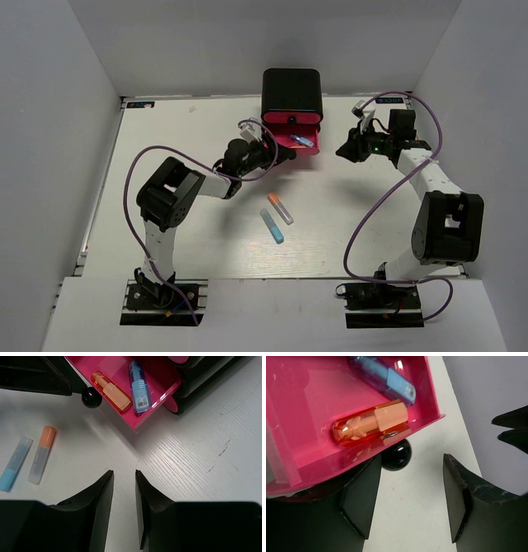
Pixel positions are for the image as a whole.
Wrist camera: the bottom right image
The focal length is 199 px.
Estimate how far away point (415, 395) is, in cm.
22.0
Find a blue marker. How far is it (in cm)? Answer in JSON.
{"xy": [381, 375], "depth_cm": 17.7}
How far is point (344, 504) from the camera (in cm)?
7.6
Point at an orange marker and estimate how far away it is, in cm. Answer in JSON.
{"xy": [369, 424], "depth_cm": 15.2}
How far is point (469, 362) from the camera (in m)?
0.604
